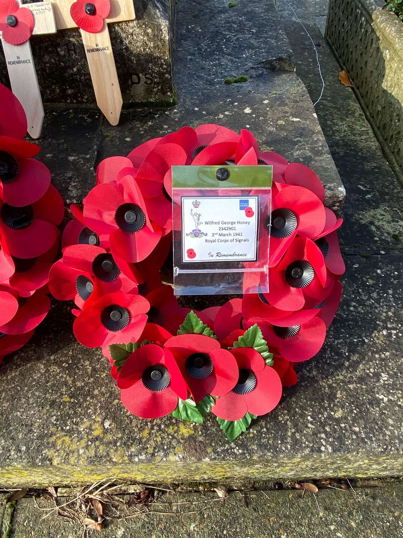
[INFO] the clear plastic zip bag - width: 0.131 m.
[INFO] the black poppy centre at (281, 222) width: 0.045 m.
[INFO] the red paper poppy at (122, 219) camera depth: 0.829 m.
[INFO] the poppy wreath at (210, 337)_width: 0.414 m.
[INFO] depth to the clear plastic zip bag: 0.800 m.
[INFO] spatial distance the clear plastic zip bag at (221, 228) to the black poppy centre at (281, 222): 0.091 m.
